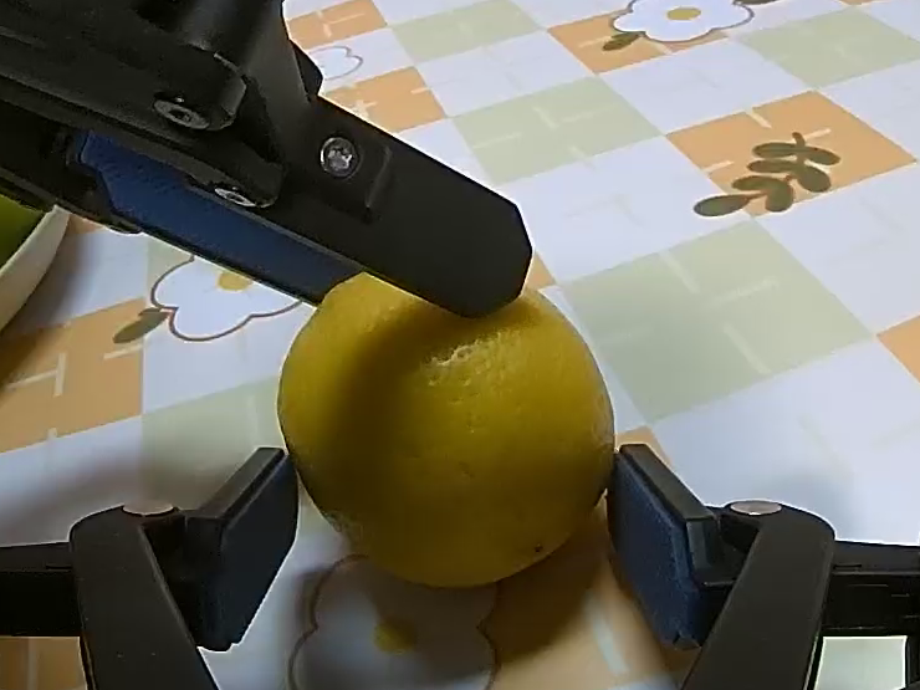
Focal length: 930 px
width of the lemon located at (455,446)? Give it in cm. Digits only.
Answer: 4.9
